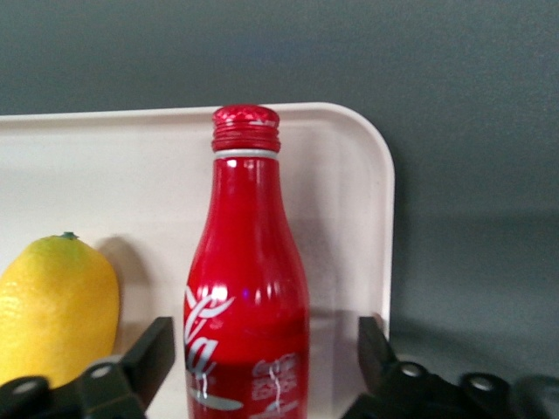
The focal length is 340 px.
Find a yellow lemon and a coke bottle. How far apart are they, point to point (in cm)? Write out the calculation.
Yellow lemon: pixel (57, 305), depth ≈ 14.0 cm
Coke bottle: pixel (249, 262), depth ≈ 12.6 cm
Difference in the image plane ≈ 8.5 cm
Depth difference = 14.0 − 12.6 = 1.4 cm
Total distance = √(difference in the image plane² + depth difference²) = √(8.5² + 1.4²) = 8.6 cm
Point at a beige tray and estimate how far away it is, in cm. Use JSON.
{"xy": [131, 166], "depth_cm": 18.8}
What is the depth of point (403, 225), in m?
0.16
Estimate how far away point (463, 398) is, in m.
0.09
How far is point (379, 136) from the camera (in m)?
0.16
